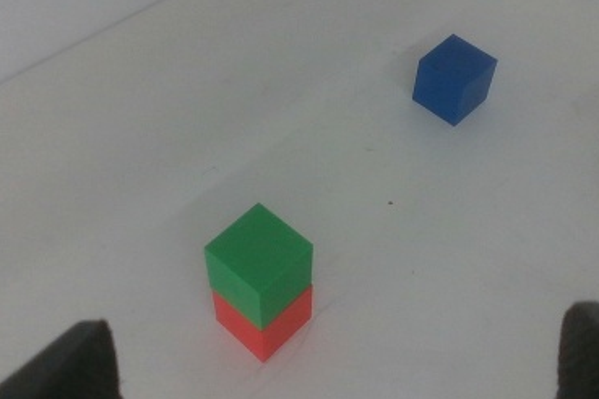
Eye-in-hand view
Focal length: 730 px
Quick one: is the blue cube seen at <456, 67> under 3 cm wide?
No
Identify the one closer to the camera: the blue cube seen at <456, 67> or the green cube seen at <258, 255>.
Should be the green cube.
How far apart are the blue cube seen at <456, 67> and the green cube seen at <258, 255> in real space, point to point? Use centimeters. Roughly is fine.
Straight line: 29 cm.
